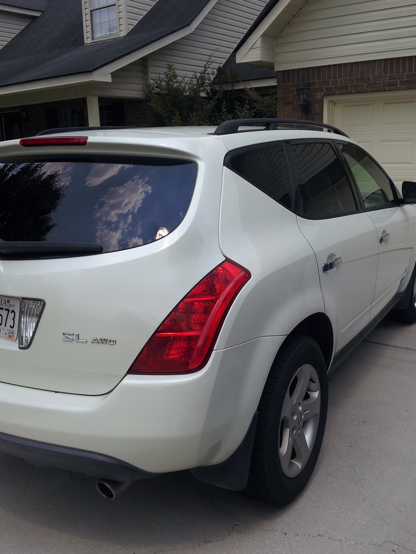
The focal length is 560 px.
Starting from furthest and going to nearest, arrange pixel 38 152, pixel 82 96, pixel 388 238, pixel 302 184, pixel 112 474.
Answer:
pixel 82 96, pixel 388 238, pixel 302 184, pixel 38 152, pixel 112 474

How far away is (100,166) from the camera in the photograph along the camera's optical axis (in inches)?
95.3

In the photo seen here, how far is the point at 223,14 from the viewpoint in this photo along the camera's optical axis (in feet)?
48.0

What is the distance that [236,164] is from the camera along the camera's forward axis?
2.53m

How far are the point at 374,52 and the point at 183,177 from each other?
7610 millimetres

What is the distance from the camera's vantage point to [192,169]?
2336 millimetres

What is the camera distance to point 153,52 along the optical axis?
497 inches

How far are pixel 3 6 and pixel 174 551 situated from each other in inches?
697

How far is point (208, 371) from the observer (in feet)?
6.97

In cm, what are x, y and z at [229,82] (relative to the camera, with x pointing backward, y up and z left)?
(-1331, 469, -52)

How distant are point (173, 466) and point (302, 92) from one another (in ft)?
27.3

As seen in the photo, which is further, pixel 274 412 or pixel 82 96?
pixel 82 96

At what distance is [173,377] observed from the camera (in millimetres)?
2100

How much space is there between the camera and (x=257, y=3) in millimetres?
15782

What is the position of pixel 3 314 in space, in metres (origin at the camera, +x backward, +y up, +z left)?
(-2.36, -0.16, 0.87)

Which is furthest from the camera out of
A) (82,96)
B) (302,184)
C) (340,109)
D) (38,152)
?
(82,96)

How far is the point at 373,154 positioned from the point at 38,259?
7.74 meters

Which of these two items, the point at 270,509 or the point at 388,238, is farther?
the point at 388,238

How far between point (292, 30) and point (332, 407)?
766cm

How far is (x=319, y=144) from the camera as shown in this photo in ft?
11.5

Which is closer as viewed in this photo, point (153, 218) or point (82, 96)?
point (153, 218)

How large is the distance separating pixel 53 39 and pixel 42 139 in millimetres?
14632

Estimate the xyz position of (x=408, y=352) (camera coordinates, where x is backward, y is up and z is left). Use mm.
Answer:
(-4694, -641, -1697)
